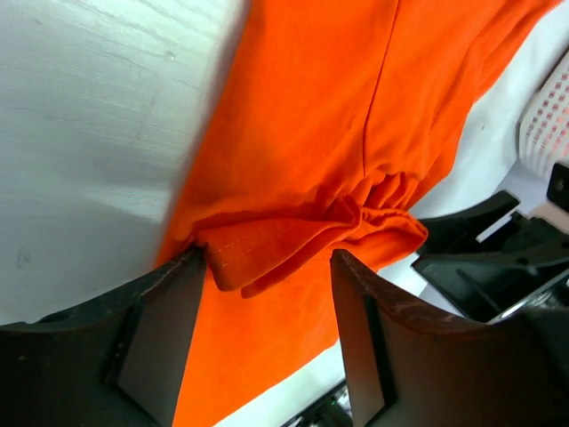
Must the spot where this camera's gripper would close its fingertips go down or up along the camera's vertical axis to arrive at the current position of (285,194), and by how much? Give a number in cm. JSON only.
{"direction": "up", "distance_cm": 2.7}

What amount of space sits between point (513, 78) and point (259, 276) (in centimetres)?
35.2

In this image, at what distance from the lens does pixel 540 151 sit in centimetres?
49.1

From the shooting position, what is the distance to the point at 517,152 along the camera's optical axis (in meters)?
0.639

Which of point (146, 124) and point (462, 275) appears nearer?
point (146, 124)

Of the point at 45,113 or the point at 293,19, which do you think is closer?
the point at 45,113

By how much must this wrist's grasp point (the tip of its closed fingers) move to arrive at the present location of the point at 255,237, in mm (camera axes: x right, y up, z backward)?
(-4, 8, -2)

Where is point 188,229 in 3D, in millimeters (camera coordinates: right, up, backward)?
(-35, -5, -137)

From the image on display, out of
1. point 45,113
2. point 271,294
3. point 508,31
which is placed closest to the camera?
point 45,113

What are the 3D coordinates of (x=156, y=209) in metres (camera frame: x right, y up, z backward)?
(-0.044, 0.003, -0.127)

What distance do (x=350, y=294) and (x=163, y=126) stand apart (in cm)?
7.9

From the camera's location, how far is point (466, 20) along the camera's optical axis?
0.185m

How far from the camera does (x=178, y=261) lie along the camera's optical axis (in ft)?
0.405

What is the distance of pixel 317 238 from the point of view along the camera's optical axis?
0.174 metres

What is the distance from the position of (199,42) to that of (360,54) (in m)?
0.069

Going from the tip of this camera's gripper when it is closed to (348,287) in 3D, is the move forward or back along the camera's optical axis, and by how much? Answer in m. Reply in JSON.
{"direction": "back", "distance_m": 0.037}

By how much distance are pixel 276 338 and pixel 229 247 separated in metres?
0.111

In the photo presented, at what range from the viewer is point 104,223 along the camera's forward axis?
115 mm

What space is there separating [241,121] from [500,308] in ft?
0.897

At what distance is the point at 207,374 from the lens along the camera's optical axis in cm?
19.5

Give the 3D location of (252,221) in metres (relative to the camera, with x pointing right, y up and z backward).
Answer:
(-0.011, -0.002, -0.155)

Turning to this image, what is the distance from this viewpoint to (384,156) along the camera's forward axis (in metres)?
0.180

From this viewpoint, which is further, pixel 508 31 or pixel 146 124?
pixel 508 31

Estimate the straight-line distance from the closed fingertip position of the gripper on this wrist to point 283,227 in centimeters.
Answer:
1.8

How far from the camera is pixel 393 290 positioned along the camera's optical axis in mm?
95

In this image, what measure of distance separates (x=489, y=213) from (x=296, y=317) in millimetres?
220

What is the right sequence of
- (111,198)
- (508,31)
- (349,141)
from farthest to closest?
(508,31)
(349,141)
(111,198)
